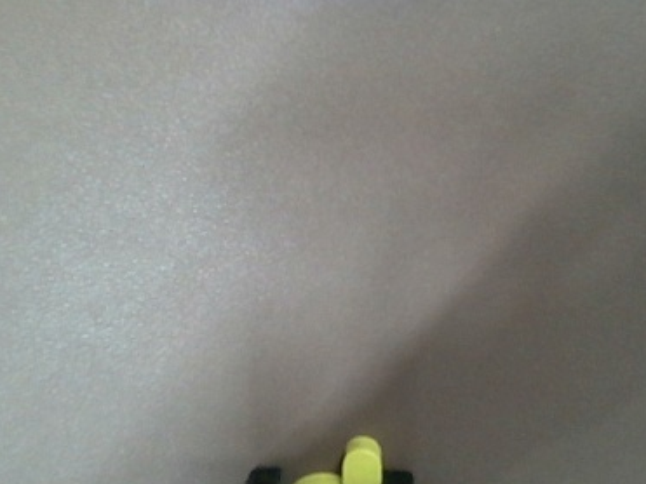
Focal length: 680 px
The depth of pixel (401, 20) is 5.5 inches.
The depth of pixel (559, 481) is 5.8 inches.
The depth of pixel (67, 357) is 6.2 inches.
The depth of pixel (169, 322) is 6.0 inches.
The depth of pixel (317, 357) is 5.9 inches.
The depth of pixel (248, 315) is 6.0 inches.
